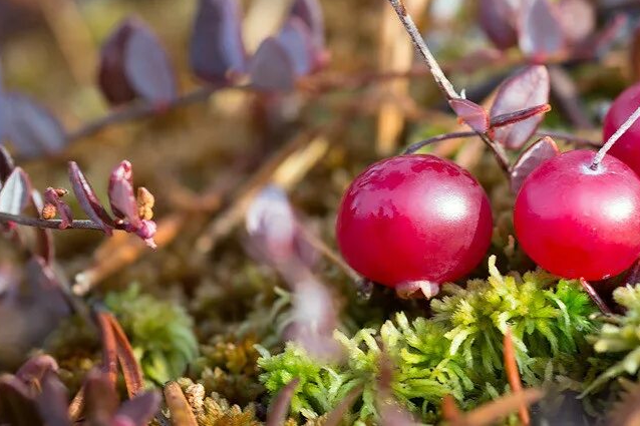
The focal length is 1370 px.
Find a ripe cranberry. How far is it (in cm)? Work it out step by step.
Location: (413, 223)
Edges: (336, 228), (491, 218)
Apparent size = √((491 - 336)² + (228 - 218)²) = 155 px
Actual size ≈ 1.1 cm
Depth = focal length × actual size / apparent size = 1370 × 1.1 / 155 = 9.7 cm
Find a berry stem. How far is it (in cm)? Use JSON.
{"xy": [405, 17], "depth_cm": 10.0}
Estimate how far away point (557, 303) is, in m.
0.101
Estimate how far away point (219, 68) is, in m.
0.124
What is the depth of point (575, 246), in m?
0.097
